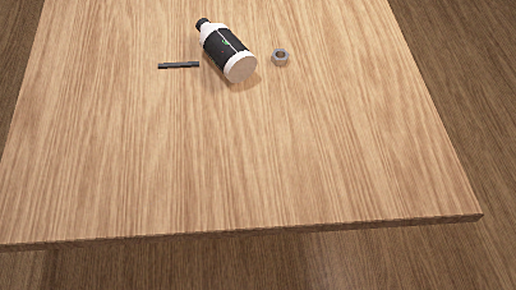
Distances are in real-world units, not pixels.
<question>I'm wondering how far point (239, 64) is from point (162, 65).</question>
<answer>approx. 160 millimeters</answer>
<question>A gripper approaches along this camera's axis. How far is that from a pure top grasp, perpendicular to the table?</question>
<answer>approx. 34 deg</answer>
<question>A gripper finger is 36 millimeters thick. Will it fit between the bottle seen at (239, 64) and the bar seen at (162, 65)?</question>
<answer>no</answer>
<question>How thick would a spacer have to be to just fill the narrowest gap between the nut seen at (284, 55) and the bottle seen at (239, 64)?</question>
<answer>approx. 48 millimeters</answer>
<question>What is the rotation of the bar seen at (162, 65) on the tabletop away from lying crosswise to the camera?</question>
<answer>approx. 7 deg</answer>
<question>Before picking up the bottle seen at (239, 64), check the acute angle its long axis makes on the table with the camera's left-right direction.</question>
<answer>approx. 55 deg</answer>
